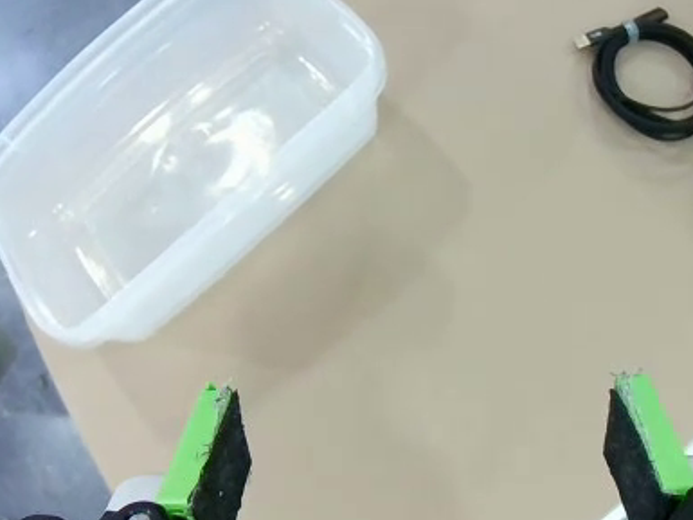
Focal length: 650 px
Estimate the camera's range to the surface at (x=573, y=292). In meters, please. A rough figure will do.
0.49

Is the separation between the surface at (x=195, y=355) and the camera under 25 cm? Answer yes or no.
No.

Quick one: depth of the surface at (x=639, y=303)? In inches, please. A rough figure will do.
19

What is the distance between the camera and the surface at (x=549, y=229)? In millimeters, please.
510

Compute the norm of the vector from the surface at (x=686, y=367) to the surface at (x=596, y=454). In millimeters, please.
99

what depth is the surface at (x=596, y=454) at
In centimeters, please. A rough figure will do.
46

